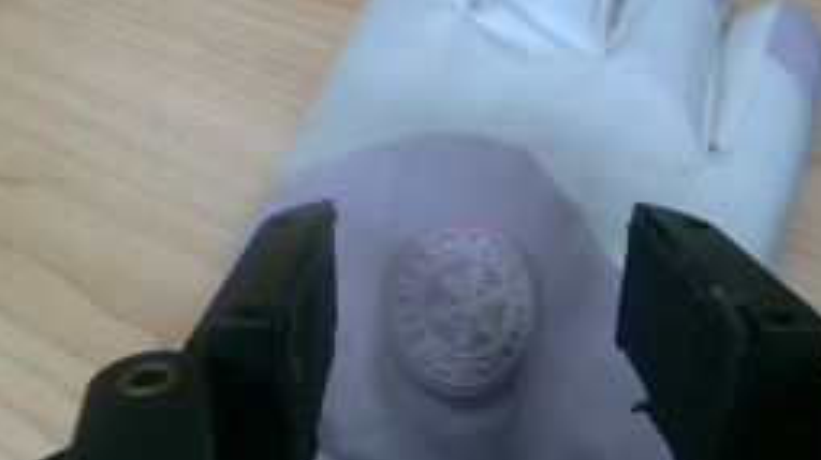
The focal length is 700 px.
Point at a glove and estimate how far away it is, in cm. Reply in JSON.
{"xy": [545, 94], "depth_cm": 17.2}
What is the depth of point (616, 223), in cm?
16.1
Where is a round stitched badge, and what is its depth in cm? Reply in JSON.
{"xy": [462, 291], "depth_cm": 14.5}
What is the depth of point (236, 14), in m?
0.20
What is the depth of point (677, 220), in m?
0.09
